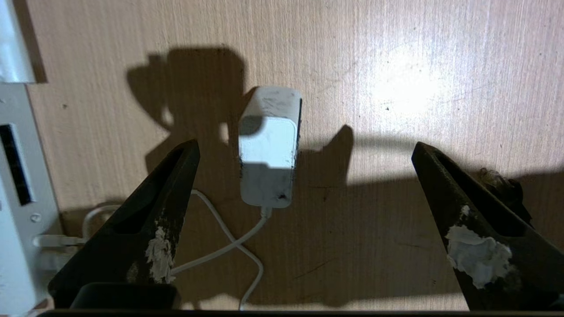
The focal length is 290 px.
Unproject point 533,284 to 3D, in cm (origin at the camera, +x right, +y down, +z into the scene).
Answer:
(6.1, 3.0, 6.9)

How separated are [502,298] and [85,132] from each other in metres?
0.248

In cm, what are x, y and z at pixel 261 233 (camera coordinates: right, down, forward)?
(-1.8, 5.6, 22.5)

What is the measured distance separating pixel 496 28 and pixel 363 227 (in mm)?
157

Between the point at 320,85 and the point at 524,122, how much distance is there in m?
0.137

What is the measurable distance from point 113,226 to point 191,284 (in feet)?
0.615

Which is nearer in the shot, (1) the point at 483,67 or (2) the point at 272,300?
(1) the point at 483,67

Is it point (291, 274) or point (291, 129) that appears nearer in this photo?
point (291, 129)

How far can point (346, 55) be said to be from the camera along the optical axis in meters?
0.186

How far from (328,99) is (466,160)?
10.4 centimetres

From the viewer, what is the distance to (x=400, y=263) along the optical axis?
0.718ft

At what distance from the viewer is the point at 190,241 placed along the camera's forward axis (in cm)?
23.0

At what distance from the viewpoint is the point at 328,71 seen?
189 mm

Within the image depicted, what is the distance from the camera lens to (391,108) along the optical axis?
7.65 inches

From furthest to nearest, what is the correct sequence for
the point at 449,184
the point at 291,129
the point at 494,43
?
the point at 494,43 > the point at 291,129 > the point at 449,184

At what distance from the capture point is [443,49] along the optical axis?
0.183 metres

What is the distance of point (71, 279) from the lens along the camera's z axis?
0.067m

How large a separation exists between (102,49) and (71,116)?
5.4cm

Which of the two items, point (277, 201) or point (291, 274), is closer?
point (277, 201)

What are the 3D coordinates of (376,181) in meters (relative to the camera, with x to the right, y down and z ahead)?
(0.067, 0.013, 0.207)

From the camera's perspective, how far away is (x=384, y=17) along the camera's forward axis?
7.02 inches

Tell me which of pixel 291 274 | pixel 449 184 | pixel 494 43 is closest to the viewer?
pixel 449 184

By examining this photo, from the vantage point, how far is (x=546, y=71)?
0.584 ft
